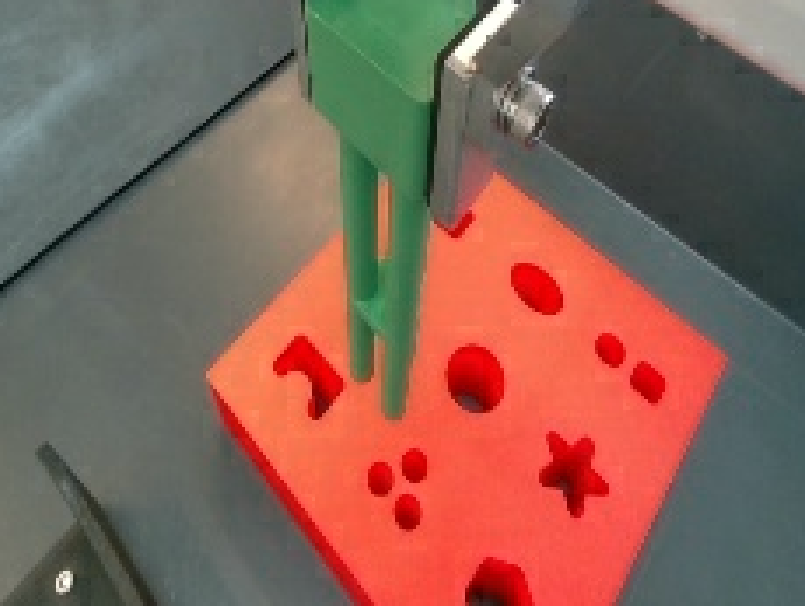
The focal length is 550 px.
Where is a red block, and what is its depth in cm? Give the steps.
Position in the image: (554, 404)
Endpoints: (344, 580), (620, 273)
Span in pixels = sqrt((620 - 344)**2 + (580 - 273)**2) = 413 px
Actual span ~ 22.8 cm
Distance from the camera = focal length * actual span / span in pixels = 550 * 22.8 / 413 = 30.4 cm
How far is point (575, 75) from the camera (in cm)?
45.3
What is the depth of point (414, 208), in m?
0.146
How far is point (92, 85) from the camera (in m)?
0.456
